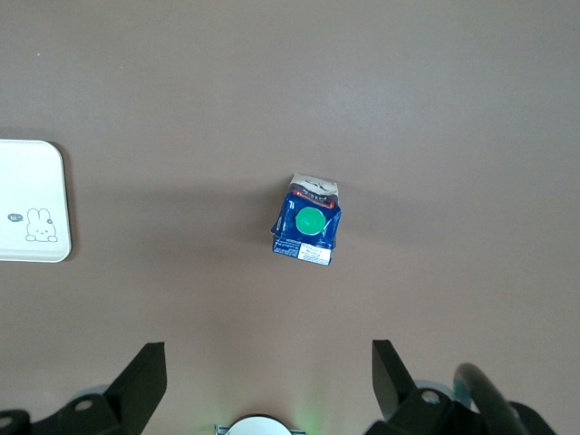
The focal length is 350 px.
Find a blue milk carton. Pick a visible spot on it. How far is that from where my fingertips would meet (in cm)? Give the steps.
Where the fingertips would meet: at (269, 346), depth ≈ 16.4 cm
Blue milk carton: at (304, 228), depth ≈ 41.3 cm
Ahead = object depth − fingertip depth = 41.3 − 16.4 = 24.9 cm
Right of the fingertips ≈ 2.6 cm
Down from the fingertips ≈ -4.8 cm
Distance = √(ahead² + right² + down²) = √(24.9² + 2.6² + (-4.8)²) = 25.5 cm
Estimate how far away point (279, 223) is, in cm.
42.9
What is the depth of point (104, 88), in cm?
58.4
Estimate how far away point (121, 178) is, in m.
0.61
